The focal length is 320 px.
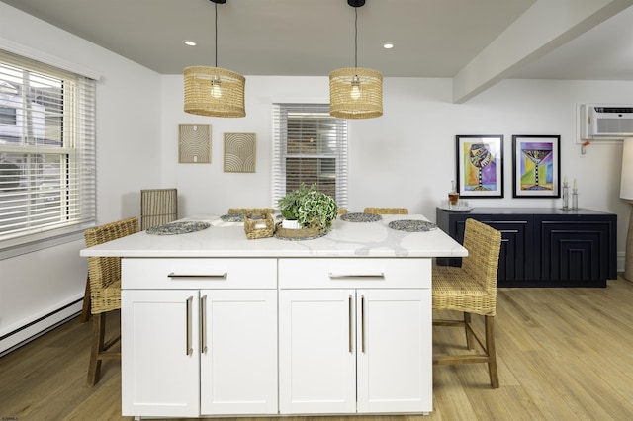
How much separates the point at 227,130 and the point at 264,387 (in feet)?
10.4

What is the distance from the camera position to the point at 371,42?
2.92 meters

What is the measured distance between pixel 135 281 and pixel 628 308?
4133mm

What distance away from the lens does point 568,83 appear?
397 centimetres

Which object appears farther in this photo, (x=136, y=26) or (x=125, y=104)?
(x=125, y=104)

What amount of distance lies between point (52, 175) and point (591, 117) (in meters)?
5.76

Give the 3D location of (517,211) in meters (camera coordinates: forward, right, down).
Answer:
(3.63, 2.28, 0.02)

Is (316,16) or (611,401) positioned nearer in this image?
(611,401)

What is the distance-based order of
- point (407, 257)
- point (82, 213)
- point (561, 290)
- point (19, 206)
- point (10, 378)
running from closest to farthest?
point (407, 257), point (10, 378), point (19, 206), point (82, 213), point (561, 290)

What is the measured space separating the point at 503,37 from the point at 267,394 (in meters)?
3.20

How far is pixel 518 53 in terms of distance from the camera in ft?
8.21

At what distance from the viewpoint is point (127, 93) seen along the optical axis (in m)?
3.44

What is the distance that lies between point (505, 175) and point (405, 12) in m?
2.56

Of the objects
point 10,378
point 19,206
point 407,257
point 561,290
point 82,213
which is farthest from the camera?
point 561,290

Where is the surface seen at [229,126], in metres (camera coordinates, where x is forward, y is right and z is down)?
(4.01, -1.08, -1.04)

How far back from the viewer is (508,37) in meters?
2.64

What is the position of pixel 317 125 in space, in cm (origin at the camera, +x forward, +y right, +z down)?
(403, 2, -107)

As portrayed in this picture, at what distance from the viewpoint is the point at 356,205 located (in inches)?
160

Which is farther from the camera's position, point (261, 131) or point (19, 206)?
point (261, 131)

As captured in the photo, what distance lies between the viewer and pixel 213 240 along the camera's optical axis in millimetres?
1756

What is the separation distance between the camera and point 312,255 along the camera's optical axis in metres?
1.55

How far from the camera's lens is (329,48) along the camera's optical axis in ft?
10.1

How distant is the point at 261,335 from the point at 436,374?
4.00 ft
